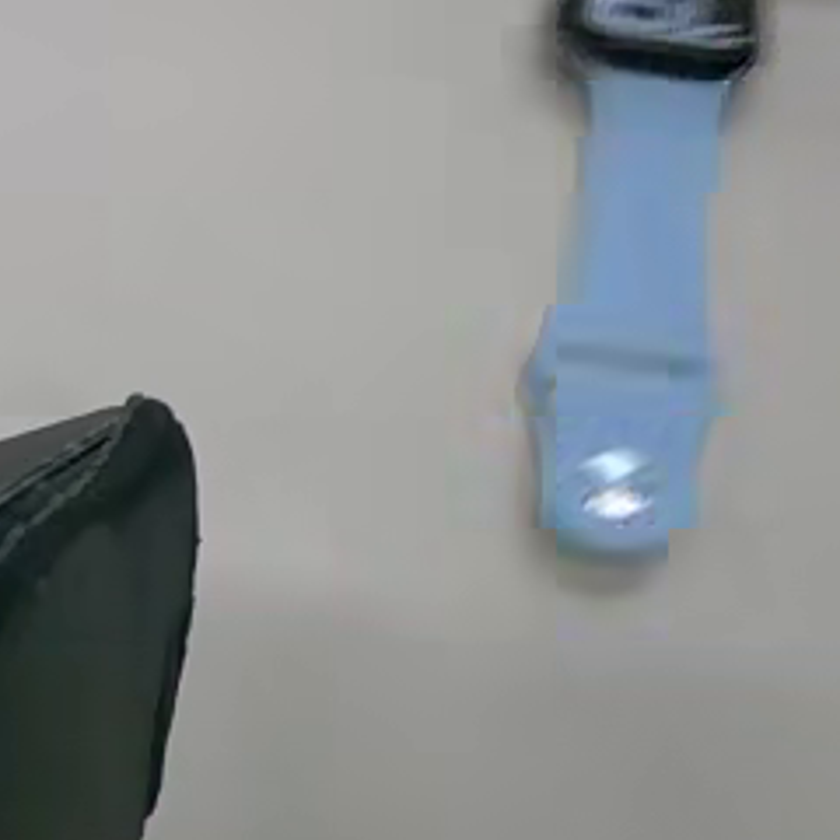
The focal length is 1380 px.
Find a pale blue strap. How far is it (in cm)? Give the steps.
Position in the image: (621, 397)
Opposite edges: (552, 311), (706, 316)
Apparent size = sqrt((706 - 552)^2 + (316 - 311)^2) = 154 px
True size: about 2.3 cm
Distance from the camera = focal length * true size / apparent size = 1380 * 2.3 / 154 = 20.6 cm
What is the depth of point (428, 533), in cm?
18.0
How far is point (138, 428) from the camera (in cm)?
9.1
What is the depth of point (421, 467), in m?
0.19
